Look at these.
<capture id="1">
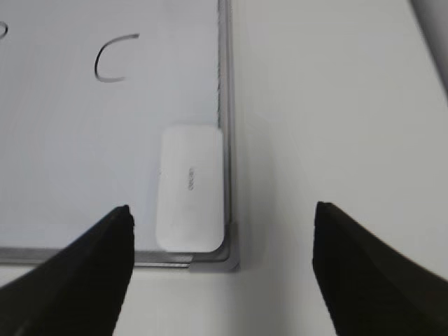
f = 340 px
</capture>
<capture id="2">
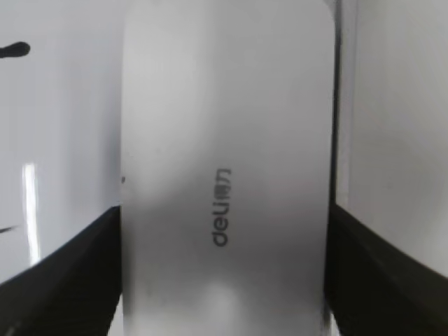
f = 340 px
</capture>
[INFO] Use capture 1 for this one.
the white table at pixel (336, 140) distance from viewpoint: 38.9 cm
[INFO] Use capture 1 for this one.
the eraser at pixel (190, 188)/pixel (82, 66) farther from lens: pixel (82, 66)
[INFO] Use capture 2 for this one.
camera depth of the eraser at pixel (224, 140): 9.8 cm
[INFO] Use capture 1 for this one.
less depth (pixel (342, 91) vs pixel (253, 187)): pixel (253, 187)
